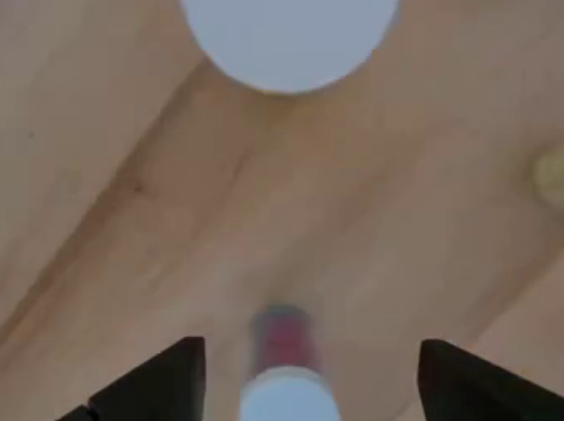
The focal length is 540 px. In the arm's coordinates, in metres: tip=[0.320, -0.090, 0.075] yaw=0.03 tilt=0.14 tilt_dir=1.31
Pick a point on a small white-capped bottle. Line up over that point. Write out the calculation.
Small white-capped bottle: at (288, 403)
Spot straight below the gripper: (291, 278)
Offset right in the picture ≈ -0.005 m
Offset up in the picture ≈ -0.020 m
Picture right, in the arm's axes = (cos(yaw), sin(yaw)) = (cos(0.03), sin(0.03)) = (1.000, 0.030)
Picture up, in the arm's axes = (-sin(yaw), cos(yaw)) = (-0.030, 1.000)
Move = offset right × picture right + offset up × picture up = -0.005 × (1.000, 0.030) + (-0.020) × (-0.030, 1.000) = (-0.004, -0.020) m
New position = tip + move = (0.320, -0.090) + (-0.004, -0.020) = (0.316, -0.110) m
Length of the move = √((-0.004)² + (-0.020)²) = 0.02040 m
Lined up to begin with (within 0.02 m)? 0.02040 ≥ 0.02, so no
